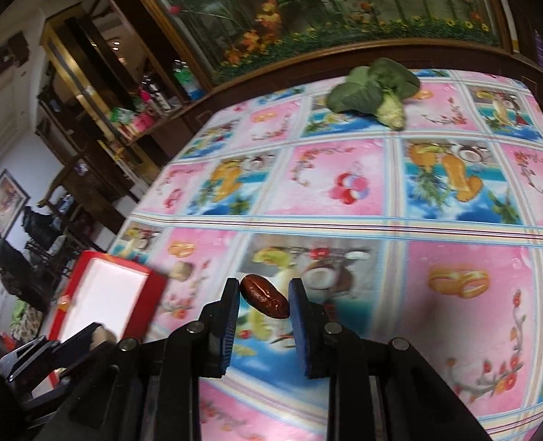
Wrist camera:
Input: Along the optical axis, what's the offset from pixel <395, 240> to pixel <244, 268> in meters?
Output: 0.05
Input: Is pixel <370, 74> nearer to the camera than pixel <185, 75>, or the other way round?
Output: pixel <370, 74>
Input: Of pixel <336, 336> and pixel <322, 190>, which has the smaller depth?
Output: pixel <336, 336>
Input: Distance of pixel <218, 93> from the lens in meters?
Output: 1.19
Input: distance pixel <322, 190> and pixel <336, 336>
Give it in meters.
Output: 0.17
